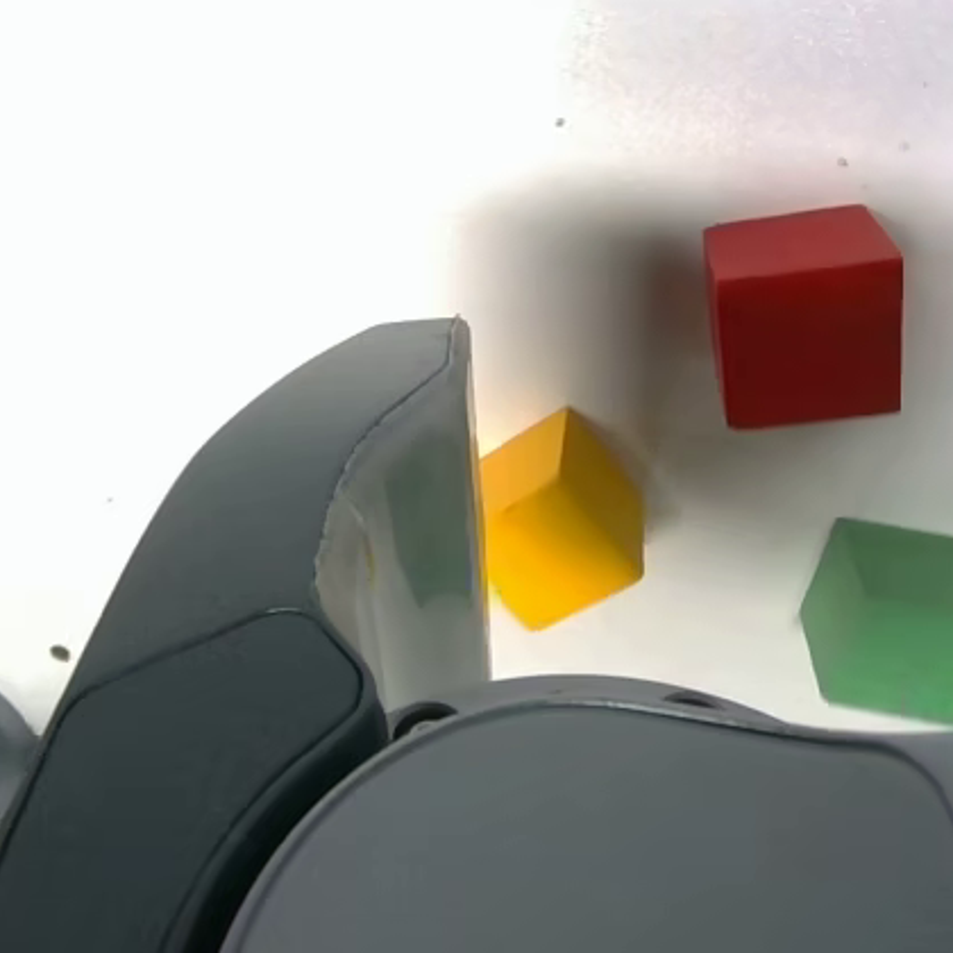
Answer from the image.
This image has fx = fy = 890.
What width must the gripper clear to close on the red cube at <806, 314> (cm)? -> Close to 4.1 centimeters.
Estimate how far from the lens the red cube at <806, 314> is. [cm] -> I'd estimate 19.9 centimeters.
